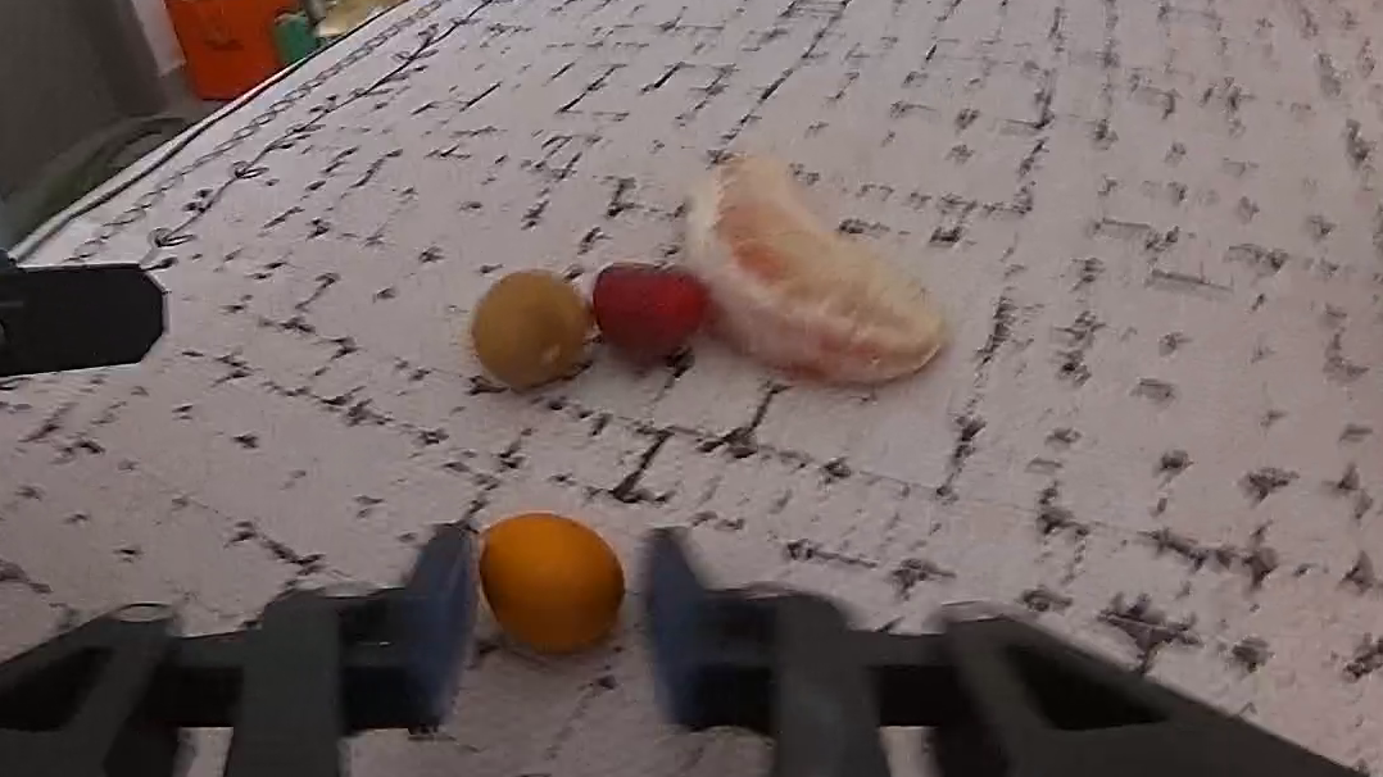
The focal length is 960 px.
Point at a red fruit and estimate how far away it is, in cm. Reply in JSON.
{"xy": [648, 309], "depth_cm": 21.1}
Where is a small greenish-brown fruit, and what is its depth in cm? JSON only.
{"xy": [534, 321], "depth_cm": 21.2}
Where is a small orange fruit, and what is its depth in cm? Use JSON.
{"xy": [548, 575], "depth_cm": 13.2}
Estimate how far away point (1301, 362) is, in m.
0.170
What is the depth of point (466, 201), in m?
0.291
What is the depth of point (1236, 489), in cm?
15.2
